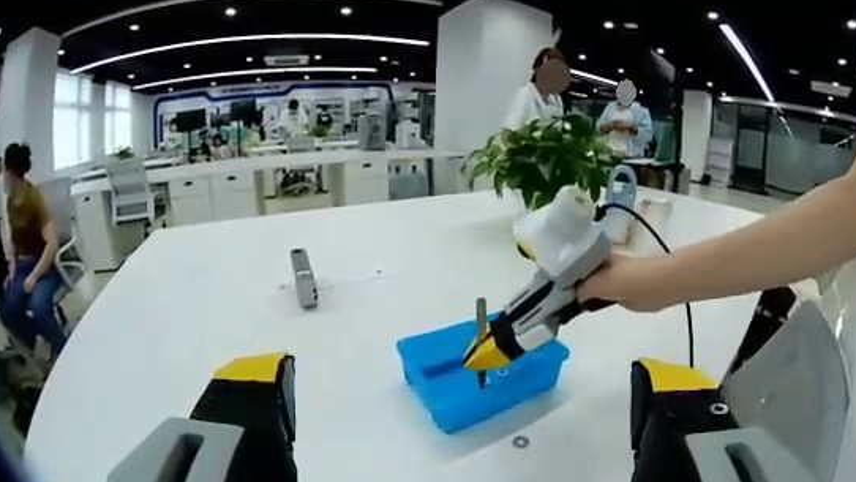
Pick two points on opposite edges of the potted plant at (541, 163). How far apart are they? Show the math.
Actual size ≈ 38.2 cm
Opposite edges: (470, 174), (614, 152)
Size in the image = √((614 − 470)² + (174 − 152)²) = 146 px
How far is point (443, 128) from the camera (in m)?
3.719
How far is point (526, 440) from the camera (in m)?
0.266
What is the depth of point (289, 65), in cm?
475.5
